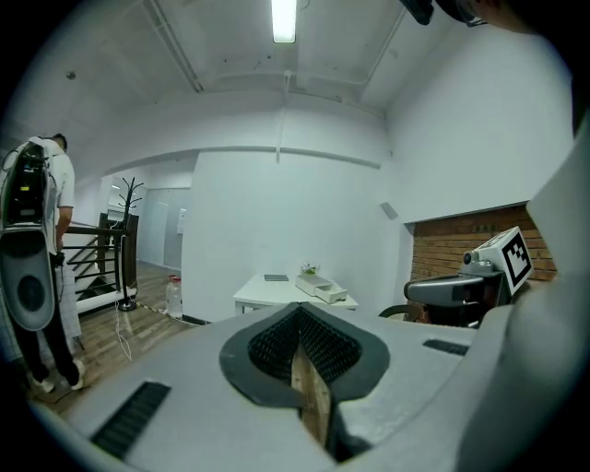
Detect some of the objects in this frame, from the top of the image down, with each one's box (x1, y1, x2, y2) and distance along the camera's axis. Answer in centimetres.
small potted plant: [301, 263, 320, 275], 124.9 cm
clear plastic water jug: [166, 276, 183, 318], 137.3 cm

